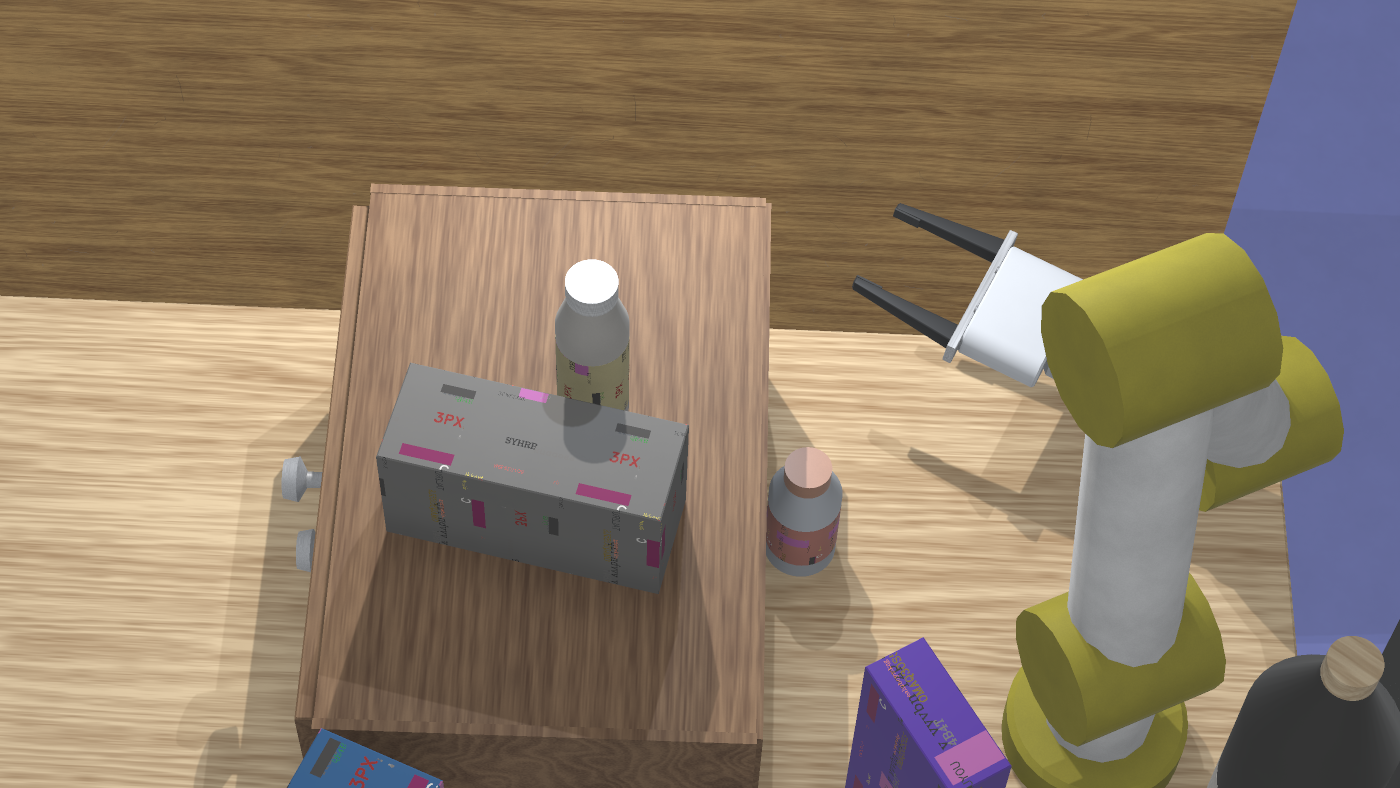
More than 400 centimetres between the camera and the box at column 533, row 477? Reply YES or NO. NO.
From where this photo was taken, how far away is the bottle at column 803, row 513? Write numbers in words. One hundred seventy-seven centimetres.
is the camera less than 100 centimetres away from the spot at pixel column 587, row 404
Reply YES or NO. NO.
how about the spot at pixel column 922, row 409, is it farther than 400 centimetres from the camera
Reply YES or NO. NO.
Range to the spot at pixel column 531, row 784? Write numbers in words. One hundred sixty-two centimetres.
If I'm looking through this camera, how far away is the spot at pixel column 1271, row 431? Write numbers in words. One hundred seventy centimetres.
